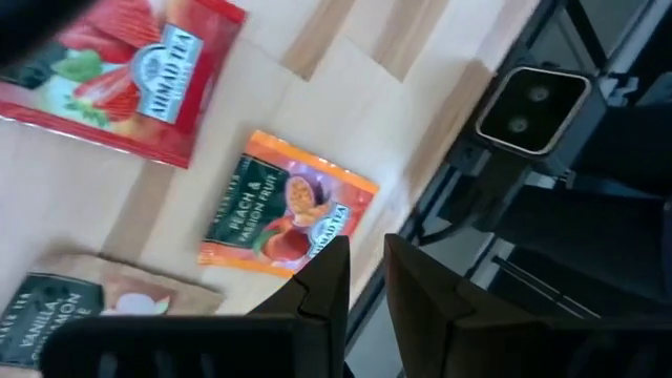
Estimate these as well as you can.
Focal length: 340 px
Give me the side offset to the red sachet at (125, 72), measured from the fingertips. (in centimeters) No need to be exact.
8 cm left, approximately.

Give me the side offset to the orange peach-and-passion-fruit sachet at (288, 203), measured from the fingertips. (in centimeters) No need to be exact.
3 cm left, approximately.

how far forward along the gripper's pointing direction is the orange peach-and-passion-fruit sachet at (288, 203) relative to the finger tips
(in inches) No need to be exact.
About 2 in.

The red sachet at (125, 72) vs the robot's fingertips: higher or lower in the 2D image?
The red sachet at (125, 72) is higher in the 2D image.

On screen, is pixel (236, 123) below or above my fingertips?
Pixel (236, 123) appears above the fingertips in the photo.

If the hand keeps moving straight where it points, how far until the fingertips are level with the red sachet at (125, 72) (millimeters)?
Around 25 mm forward.

